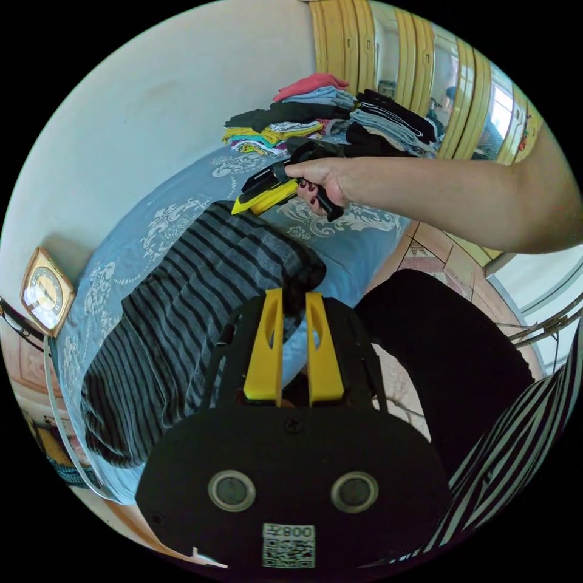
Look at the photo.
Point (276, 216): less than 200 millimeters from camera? No
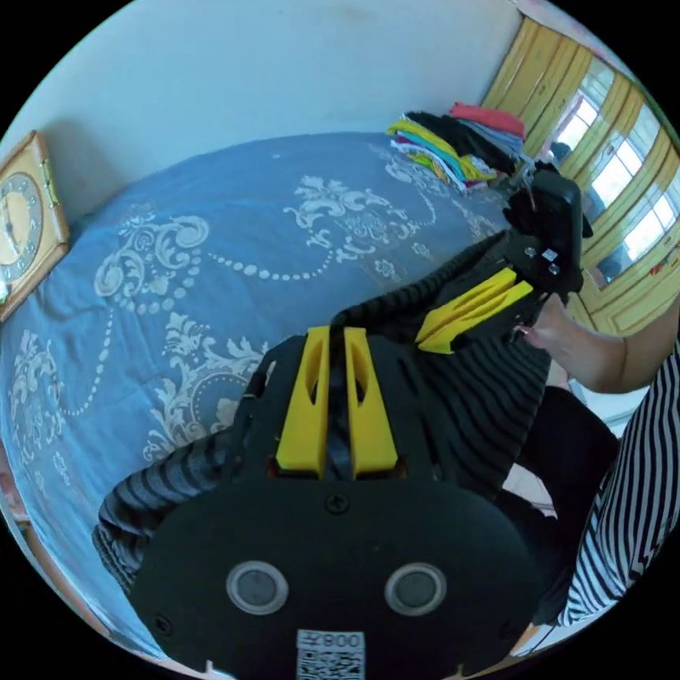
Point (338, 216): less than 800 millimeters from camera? Yes
